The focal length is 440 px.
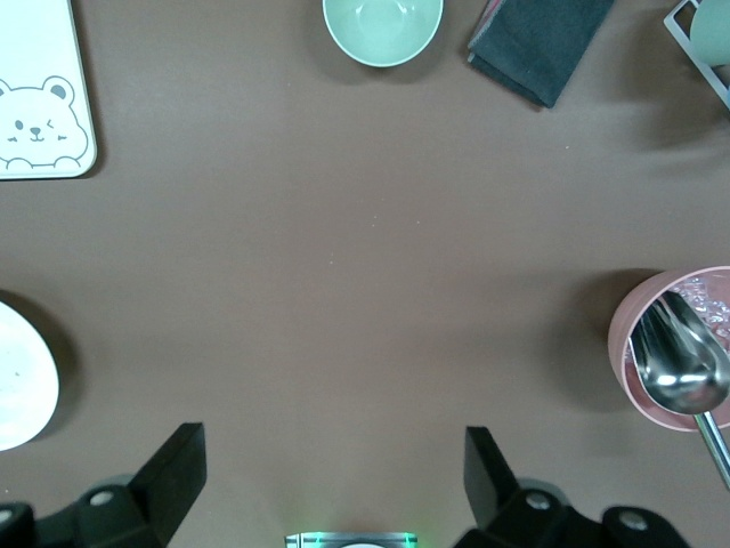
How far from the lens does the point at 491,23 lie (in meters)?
0.461

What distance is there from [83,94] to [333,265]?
1.140 feet

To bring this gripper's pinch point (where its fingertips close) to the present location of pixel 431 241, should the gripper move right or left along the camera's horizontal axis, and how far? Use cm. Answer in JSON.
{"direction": "right", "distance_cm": 9.0}

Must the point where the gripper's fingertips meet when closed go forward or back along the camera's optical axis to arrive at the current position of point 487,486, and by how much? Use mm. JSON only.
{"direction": "back", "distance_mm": 44}

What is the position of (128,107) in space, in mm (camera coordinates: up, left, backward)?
(195, 278, -508)

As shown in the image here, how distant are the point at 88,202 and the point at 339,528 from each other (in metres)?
0.561

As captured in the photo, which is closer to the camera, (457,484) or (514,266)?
(514,266)

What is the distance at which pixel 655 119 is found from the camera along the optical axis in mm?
512

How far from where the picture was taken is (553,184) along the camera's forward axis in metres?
0.530

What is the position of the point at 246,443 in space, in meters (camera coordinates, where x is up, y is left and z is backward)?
(-0.234, 0.169, -0.613)

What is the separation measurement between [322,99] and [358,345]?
0.999 ft

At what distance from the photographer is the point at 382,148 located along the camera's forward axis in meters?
0.520

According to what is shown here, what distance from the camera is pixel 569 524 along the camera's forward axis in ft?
0.328

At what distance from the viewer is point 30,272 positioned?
554 millimetres

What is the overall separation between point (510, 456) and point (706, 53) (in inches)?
21.01

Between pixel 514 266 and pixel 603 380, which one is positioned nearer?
pixel 514 266

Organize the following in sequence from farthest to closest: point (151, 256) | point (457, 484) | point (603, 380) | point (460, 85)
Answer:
point (457, 484) > point (603, 380) > point (151, 256) > point (460, 85)

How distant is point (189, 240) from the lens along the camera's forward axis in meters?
0.545

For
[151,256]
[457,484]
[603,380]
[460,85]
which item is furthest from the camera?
[457,484]

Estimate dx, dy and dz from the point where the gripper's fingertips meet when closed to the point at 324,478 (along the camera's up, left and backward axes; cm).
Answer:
(-23.0, 5.1, -46.3)

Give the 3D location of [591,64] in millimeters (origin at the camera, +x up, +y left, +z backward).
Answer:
(240, -254, -498)

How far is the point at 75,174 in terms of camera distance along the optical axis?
0.521m

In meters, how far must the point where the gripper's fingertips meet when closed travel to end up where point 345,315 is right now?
0.405

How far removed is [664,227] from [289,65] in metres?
0.493

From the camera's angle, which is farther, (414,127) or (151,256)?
(151,256)

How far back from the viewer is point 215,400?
1.959 feet

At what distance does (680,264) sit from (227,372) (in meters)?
0.601
